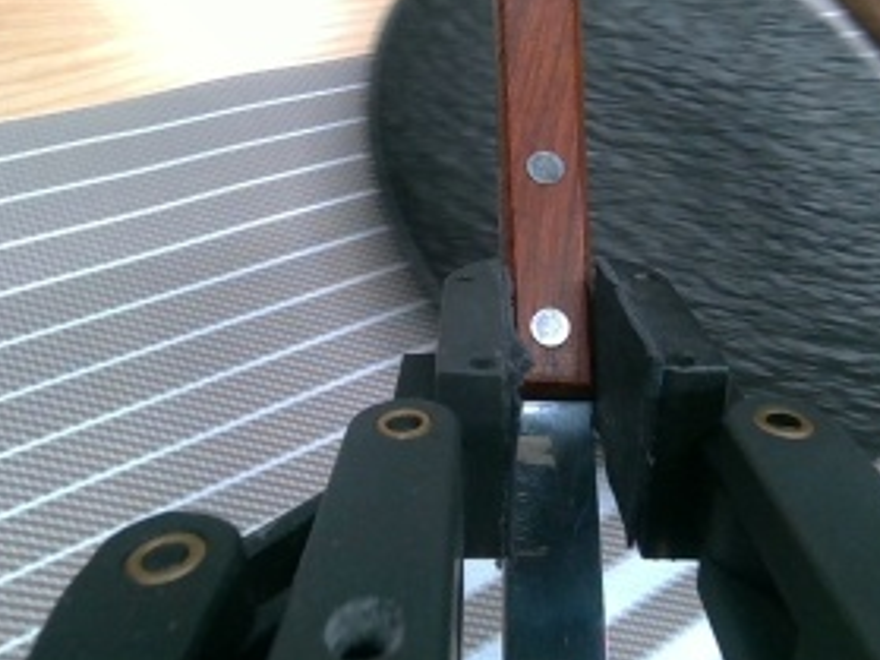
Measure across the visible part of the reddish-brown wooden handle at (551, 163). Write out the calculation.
Real size ≈ 1.3 cm
Endpoints: (498, 165), (583, 163)
Apparent size = √((583 − 498)² + (165 − 163)²) = 85 px
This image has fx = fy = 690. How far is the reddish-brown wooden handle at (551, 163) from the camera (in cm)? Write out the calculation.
Depth = focal length × real size / apparent size = 690 × 1.3 / 85 = 10.6 cm
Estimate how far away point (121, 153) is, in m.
0.187
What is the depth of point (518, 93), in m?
0.104
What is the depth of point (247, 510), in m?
0.159
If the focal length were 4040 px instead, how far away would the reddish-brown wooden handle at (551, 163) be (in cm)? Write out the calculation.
Depth = focal length × real size / apparent size = 4040 × 1.3 / 85 = 61.8 cm
